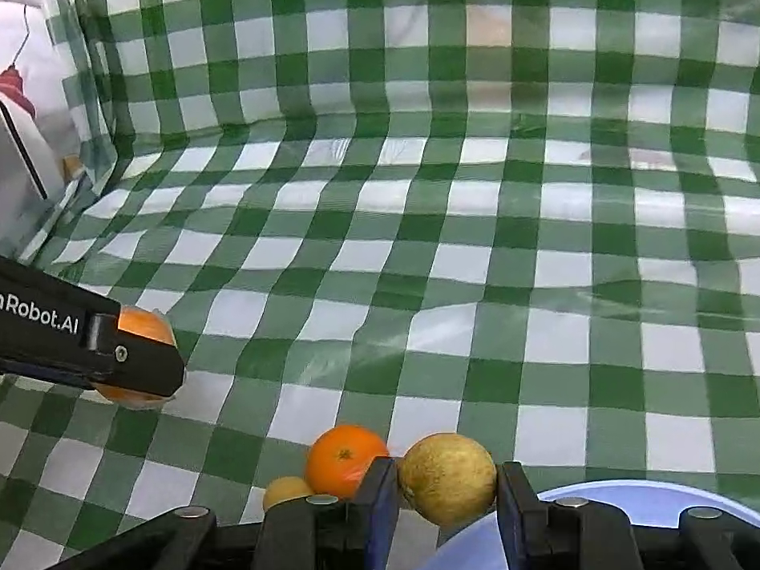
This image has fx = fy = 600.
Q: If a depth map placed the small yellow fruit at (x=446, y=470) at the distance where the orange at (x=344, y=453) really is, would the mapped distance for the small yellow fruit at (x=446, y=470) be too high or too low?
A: Too high
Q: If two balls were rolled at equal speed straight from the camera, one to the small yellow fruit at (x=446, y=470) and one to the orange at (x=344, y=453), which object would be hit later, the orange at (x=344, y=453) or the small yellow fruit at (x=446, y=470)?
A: The orange
